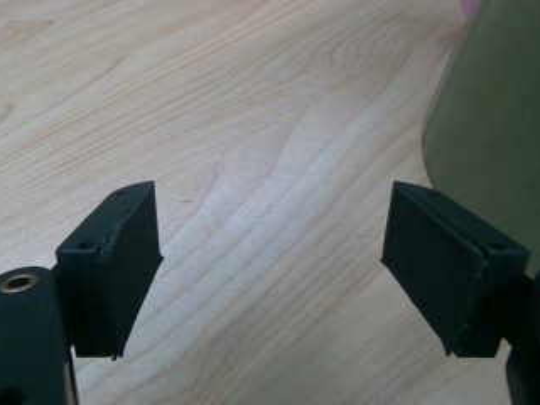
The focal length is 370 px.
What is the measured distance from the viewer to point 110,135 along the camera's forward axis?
17.5 centimetres

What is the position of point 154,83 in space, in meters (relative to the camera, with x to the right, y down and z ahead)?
(-0.064, -0.065, 0.197)

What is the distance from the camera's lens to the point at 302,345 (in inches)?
5.08

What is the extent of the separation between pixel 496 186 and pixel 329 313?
74 millimetres

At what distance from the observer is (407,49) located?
222 mm

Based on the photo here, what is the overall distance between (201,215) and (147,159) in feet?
0.134

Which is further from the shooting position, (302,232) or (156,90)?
(156,90)

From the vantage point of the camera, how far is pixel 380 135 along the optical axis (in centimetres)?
18.4

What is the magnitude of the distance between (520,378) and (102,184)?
157 mm

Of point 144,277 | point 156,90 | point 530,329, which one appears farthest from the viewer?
point 156,90

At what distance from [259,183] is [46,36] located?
170 mm

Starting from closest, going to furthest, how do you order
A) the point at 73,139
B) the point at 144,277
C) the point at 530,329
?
the point at 530,329
the point at 144,277
the point at 73,139

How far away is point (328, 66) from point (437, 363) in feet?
0.516

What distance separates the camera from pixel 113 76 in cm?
19.8

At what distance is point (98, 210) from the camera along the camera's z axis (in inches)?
3.36

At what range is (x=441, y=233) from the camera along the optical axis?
84 mm

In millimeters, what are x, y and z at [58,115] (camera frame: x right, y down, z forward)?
(-109, -45, 181)

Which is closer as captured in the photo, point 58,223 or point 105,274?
point 105,274

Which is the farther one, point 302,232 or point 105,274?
point 302,232

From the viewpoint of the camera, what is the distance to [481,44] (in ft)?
0.426

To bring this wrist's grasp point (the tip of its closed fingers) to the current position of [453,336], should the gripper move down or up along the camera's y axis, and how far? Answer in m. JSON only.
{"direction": "down", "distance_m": 0.021}

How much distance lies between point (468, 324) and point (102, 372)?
0.366ft

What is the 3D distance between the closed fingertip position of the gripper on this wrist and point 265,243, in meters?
0.036

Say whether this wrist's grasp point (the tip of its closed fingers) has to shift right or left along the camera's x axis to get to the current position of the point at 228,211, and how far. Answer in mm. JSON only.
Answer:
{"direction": "left", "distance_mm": 19}

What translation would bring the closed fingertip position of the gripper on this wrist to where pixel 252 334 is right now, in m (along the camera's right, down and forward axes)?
(-0.008, 0.040, 0.016)

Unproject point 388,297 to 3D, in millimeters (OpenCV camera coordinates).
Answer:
(44, 36, 140)

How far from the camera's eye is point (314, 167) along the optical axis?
0.171m
